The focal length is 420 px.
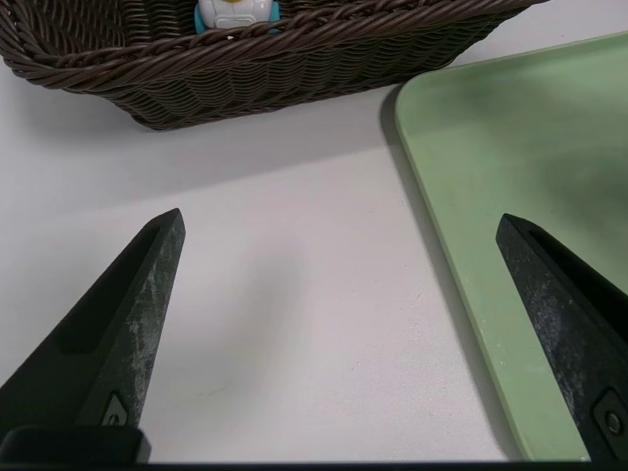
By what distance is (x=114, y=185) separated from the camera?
278 mm

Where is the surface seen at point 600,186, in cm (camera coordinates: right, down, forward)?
(18.8, -3.2, 27.8)

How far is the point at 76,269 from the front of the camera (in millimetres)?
257

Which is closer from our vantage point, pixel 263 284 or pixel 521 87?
pixel 263 284

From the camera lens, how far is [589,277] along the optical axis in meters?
0.092

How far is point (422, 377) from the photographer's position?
237 mm

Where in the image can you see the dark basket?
[255,65]

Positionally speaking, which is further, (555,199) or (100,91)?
(555,199)

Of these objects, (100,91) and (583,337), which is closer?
(583,337)

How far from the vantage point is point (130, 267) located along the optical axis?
9.3 cm

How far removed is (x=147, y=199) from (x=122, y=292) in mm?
205

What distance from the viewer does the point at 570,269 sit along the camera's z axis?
96 millimetres

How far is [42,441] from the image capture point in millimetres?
56

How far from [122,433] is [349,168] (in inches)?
9.55

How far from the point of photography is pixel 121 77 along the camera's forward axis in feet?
0.628

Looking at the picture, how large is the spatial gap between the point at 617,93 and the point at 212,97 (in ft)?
0.935

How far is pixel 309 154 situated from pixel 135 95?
0.373 feet

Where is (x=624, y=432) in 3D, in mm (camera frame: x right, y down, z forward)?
(54, 34, 74)
